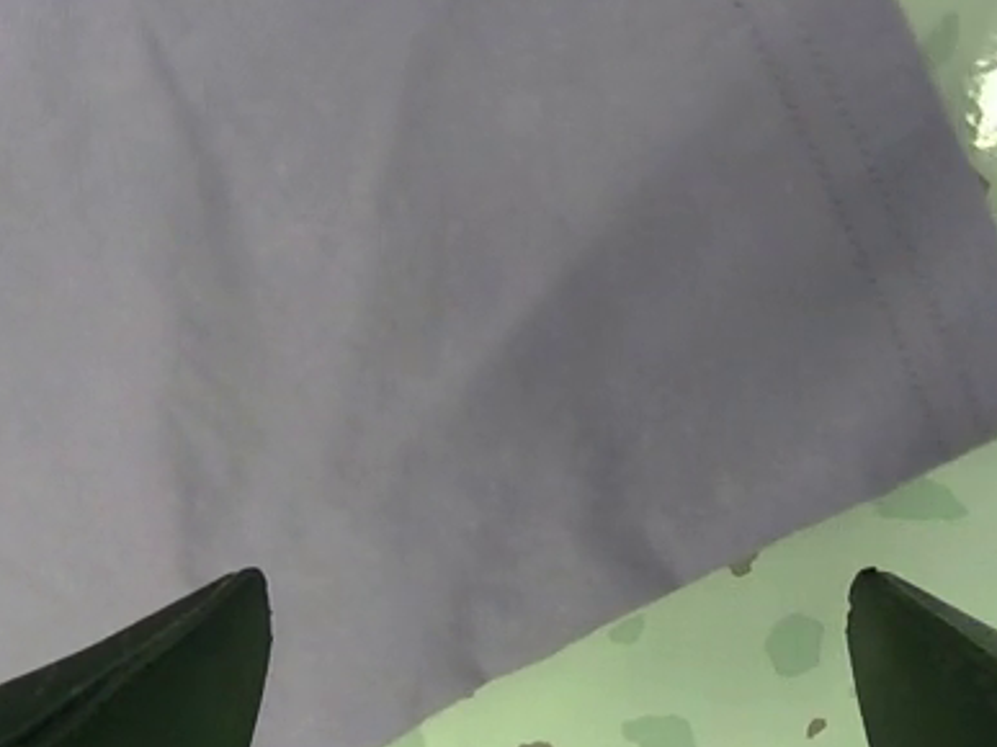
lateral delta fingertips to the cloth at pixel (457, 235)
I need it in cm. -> left: 1.7 cm
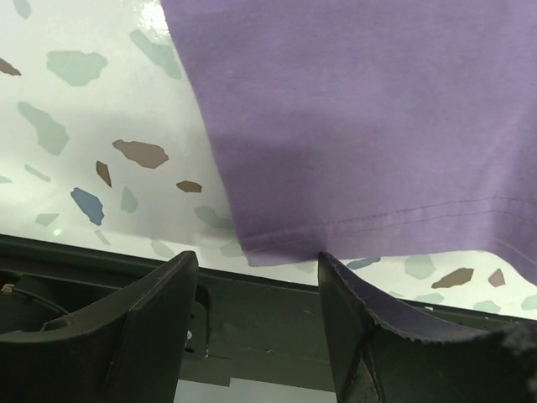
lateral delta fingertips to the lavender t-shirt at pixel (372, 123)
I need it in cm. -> right: 4.2 cm
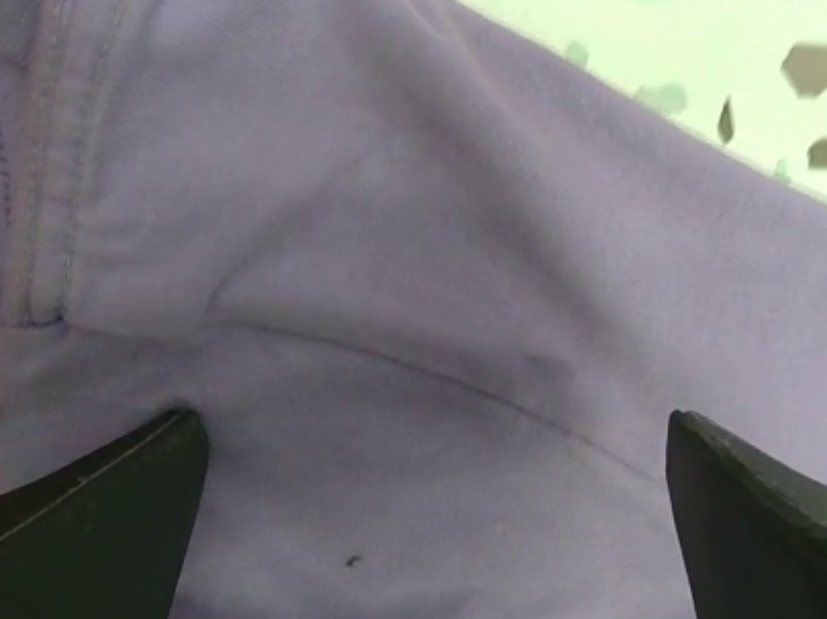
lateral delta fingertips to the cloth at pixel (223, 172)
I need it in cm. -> left: 3.4 cm
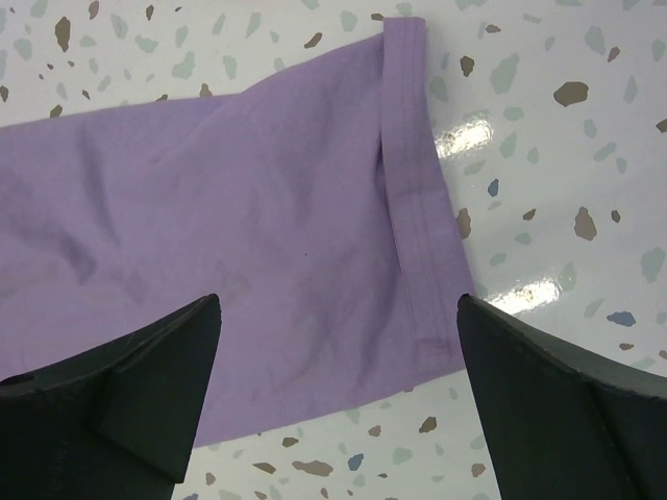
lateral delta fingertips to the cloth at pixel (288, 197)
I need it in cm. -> left: 3.7 cm
